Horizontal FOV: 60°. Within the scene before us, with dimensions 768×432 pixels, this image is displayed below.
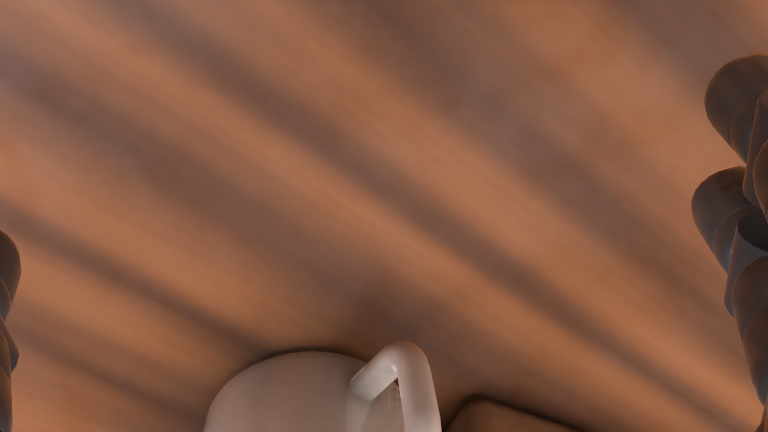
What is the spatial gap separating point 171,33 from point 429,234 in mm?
108

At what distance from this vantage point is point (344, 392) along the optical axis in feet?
0.79

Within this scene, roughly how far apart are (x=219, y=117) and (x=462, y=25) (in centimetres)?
8.1

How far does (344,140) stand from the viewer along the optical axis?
0.22 metres

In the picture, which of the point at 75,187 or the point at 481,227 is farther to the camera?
the point at 481,227

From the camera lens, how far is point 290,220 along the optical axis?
9.05 inches

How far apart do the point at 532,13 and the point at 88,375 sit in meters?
0.21

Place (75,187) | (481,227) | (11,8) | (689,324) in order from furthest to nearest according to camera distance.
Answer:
1. (689,324)
2. (481,227)
3. (75,187)
4. (11,8)

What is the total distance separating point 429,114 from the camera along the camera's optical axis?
0.21m

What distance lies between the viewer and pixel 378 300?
0.25 meters

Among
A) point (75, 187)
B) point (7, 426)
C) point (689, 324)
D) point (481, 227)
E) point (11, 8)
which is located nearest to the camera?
point (7, 426)

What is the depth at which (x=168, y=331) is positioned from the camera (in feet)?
0.82

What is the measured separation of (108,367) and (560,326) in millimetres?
178

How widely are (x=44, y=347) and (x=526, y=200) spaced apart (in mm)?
187

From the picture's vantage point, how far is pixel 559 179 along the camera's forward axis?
0.23 m

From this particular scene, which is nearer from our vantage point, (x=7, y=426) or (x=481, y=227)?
(x=7, y=426)

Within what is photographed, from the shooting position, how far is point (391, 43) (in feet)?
0.66

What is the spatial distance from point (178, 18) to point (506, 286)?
14.8 centimetres

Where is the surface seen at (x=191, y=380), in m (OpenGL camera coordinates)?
(-0.077, -0.065, -0.262)

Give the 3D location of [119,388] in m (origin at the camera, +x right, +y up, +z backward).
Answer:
(-0.105, -0.068, -0.262)

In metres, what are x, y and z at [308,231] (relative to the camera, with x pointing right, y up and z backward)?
(-0.027, -0.005, -0.233)

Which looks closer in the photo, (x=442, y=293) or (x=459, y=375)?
(x=442, y=293)

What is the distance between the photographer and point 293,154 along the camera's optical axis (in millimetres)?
218
